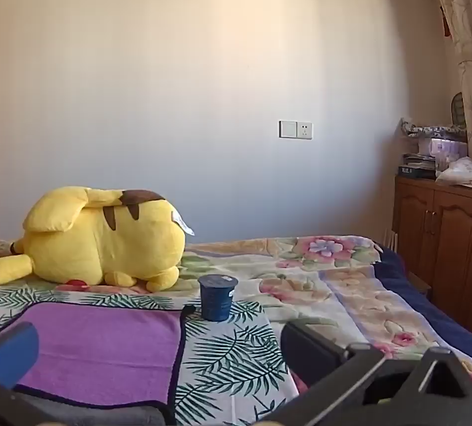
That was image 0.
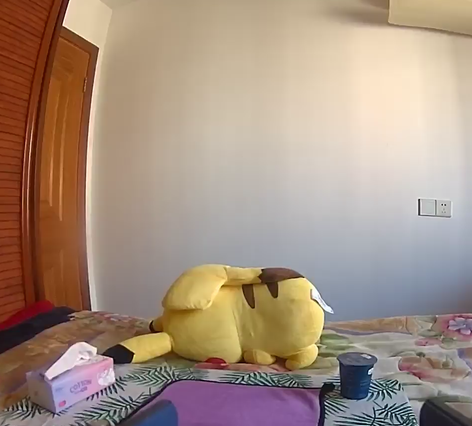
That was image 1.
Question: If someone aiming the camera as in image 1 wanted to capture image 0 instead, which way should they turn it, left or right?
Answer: right

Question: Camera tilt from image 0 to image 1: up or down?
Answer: up

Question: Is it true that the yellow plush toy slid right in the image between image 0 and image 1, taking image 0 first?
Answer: yes

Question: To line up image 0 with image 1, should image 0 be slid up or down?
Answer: down

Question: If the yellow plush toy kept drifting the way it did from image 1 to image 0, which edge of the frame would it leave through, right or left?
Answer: left

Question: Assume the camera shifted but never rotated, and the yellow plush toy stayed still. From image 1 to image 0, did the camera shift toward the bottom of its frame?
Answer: yes

